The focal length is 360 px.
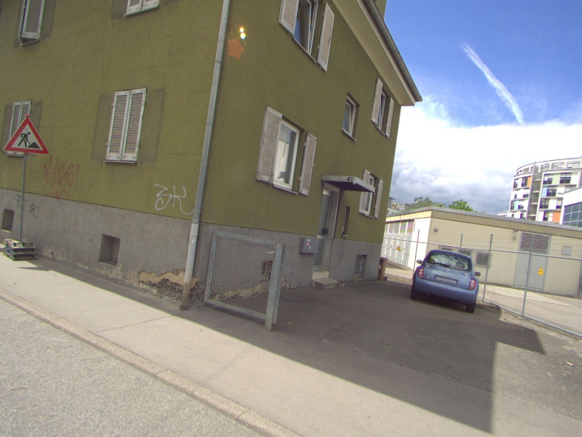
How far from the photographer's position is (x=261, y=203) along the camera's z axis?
668 centimetres

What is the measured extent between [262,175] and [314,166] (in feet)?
6.89

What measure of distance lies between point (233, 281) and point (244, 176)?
5.68ft

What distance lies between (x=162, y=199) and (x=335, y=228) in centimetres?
511

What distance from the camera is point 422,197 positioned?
61.1 meters

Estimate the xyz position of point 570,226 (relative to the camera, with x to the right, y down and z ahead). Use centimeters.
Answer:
(1694, 48, 2226)

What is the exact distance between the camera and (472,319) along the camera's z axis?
862 cm

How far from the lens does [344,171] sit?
32.2 feet

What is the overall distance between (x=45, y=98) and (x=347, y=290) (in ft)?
28.9

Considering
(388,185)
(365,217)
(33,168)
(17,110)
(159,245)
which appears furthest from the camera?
(388,185)

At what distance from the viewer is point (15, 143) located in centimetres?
740

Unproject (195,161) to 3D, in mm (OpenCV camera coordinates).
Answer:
(-1538, -873, 5750)

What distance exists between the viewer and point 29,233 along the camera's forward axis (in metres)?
8.31

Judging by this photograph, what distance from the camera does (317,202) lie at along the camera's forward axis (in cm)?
862

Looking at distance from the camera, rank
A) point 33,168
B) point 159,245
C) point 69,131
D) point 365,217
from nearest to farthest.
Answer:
point 159,245
point 69,131
point 33,168
point 365,217

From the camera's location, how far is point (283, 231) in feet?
24.4

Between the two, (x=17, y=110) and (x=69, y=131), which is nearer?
(x=69, y=131)

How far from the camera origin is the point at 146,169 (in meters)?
6.35

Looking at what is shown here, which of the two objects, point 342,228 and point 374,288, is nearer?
point 342,228

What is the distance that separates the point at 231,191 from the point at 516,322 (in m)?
8.74

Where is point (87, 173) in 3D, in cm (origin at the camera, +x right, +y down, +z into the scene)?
(-418, -89, 728)

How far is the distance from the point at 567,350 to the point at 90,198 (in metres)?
10.0
